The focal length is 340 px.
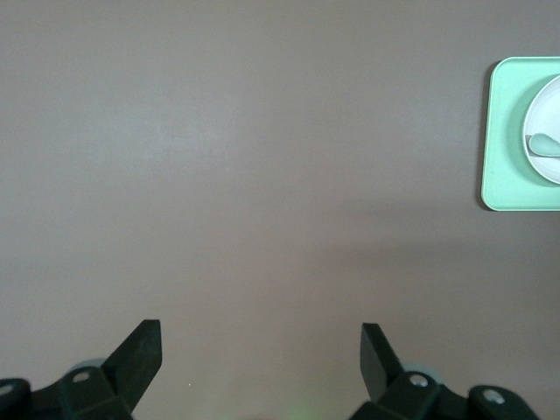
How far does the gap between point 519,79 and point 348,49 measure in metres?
0.30

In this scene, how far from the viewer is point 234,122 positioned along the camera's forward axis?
60.3 centimetres

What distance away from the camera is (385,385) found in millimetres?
115

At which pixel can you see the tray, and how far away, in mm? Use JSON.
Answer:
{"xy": [506, 139], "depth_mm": 602}

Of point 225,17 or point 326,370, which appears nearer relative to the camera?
point 225,17

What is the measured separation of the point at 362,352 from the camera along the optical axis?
0.15m

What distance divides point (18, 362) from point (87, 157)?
1.420 ft

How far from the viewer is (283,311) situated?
2.138 feet

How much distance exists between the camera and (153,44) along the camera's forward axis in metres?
0.58

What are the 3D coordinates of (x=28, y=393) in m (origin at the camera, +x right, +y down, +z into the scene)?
(-0.075, 0.053, 0.100)

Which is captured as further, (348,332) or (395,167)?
(348,332)

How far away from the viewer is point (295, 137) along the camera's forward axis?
608mm

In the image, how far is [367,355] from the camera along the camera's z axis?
0.458 ft

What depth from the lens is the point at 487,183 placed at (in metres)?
0.61

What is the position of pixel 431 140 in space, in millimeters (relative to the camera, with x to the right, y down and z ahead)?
(269, -132, 608)

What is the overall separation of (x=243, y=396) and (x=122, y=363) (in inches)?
25.36

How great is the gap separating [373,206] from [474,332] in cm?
32.5
